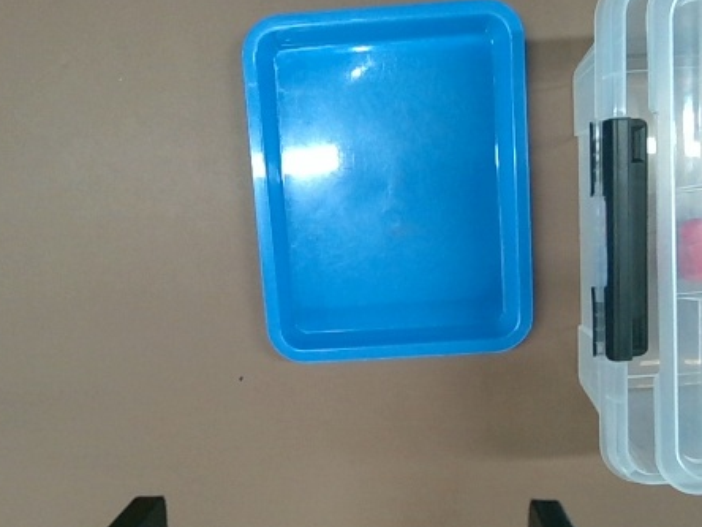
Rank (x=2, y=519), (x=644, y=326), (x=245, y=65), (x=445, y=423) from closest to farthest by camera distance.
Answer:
1. (x=644, y=326)
2. (x=245, y=65)
3. (x=445, y=423)
4. (x=2, y=519)

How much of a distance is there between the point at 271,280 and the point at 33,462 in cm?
34.6

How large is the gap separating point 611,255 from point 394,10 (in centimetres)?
30.7

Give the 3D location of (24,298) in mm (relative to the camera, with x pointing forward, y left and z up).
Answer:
(665, 345, -38)

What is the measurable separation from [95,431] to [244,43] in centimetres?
43.6

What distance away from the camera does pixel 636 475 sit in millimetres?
464

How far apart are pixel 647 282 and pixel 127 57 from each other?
1.731 ft

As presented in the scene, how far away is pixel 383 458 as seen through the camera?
0.649 m

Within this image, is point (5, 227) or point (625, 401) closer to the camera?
point (625, 401)

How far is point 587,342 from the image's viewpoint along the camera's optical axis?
1.814 feet

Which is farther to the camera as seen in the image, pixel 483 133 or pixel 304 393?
pixel 304 393

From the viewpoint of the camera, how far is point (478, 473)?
0.642 m

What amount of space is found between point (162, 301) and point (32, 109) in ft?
0.756

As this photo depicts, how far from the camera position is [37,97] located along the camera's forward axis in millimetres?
644

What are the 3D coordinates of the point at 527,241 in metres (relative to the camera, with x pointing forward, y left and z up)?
(0.594, -0.173, 0.021)

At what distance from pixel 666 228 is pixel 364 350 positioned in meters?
0.302

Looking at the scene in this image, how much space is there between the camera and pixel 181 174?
2.098 ft

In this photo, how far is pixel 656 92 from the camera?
42.8 centimetres

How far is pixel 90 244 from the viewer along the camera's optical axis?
0.654 m

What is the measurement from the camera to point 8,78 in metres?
0.645

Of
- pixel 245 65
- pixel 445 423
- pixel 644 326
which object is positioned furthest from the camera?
pixel 445 423

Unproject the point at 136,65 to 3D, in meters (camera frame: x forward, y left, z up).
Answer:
(0.633, 0.212, 0.195)

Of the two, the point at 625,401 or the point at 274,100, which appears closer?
the point at 625,401
